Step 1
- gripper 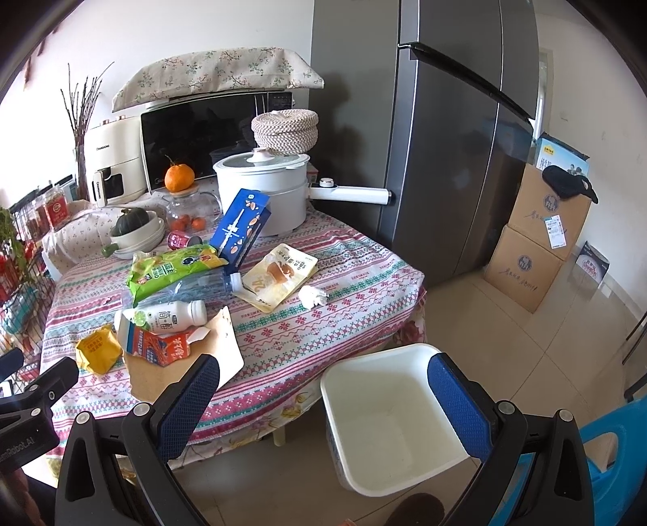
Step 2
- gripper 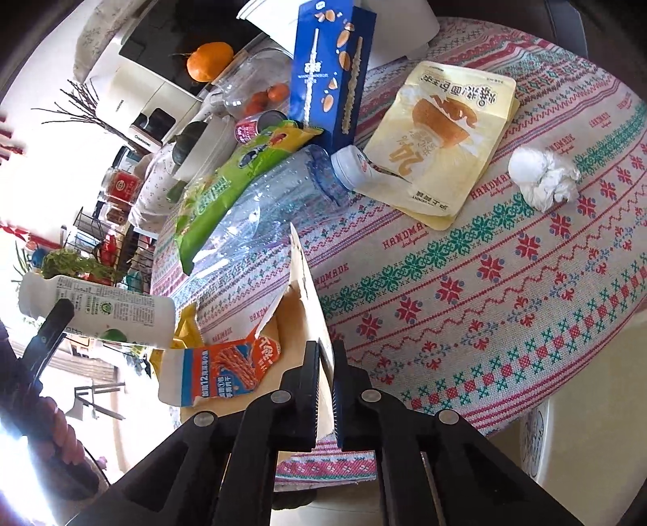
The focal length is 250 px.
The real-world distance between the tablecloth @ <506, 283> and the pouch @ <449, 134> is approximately 11.5 centimetres.
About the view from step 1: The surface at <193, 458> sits 24.9 centimetres from the camera.
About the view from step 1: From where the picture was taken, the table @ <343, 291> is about 44.1 centimetres away.
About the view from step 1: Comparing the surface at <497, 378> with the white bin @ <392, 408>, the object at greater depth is the surface at <497, 378>.
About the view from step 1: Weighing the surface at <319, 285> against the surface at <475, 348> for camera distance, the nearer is the surface at <319, 285>.
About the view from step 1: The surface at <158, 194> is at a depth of 61.7 centimetres.
